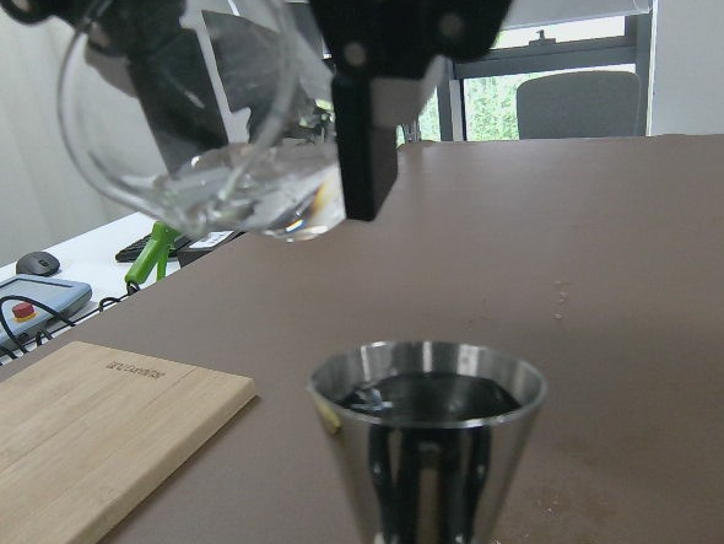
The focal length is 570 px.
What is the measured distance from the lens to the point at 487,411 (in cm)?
12.3

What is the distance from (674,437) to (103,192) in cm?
38.5

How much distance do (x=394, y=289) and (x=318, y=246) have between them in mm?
204

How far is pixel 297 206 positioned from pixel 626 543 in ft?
0.93

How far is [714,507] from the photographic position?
0.32 metres

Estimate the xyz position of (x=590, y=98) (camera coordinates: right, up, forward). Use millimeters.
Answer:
(850, 643, 2104)

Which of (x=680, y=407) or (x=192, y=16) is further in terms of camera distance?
(x=680, y=407)

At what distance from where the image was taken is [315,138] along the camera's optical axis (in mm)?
135

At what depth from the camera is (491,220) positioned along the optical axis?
2.698 feet

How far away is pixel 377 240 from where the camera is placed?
80.9 cm

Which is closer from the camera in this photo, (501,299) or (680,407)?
(680,407)

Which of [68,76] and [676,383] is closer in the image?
[68,76]

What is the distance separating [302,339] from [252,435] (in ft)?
0.47

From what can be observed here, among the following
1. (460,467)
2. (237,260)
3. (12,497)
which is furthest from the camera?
(237,260)

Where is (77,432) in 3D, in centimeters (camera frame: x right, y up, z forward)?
(-22.0, -12.4, 44.5)

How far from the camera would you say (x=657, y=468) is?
0.35 meters

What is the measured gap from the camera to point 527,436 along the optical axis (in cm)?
10.4

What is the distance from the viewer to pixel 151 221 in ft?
4.72

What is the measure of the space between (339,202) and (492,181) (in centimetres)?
90.8

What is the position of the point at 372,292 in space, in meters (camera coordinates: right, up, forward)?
(0.012, -0.024, 0.651)

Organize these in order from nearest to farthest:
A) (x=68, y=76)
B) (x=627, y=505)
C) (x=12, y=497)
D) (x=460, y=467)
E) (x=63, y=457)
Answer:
(x=460, y=467) → (x=68, y=76) → (x=627, y=505) → (x=12, y=497) → (x=63, y=457)

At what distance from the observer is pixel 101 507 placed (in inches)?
14.37

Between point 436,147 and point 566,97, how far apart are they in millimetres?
1044
